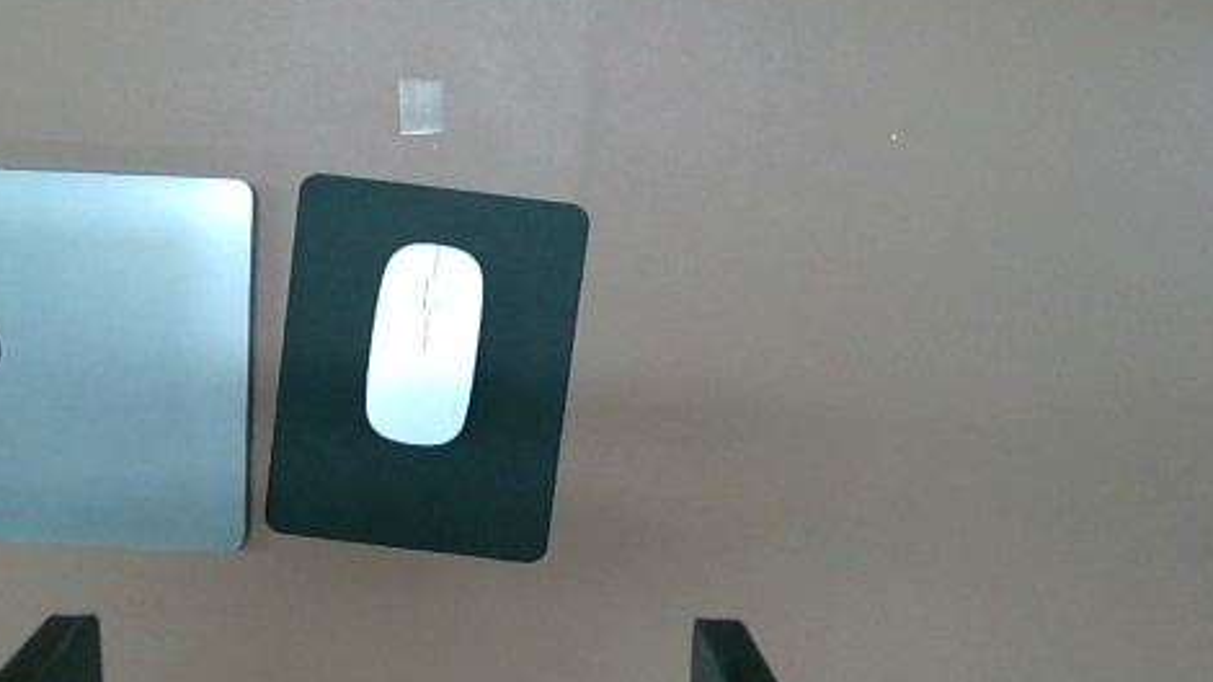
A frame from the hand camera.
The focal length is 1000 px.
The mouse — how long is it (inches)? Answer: 4.6 in
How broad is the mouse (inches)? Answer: 2.3 in
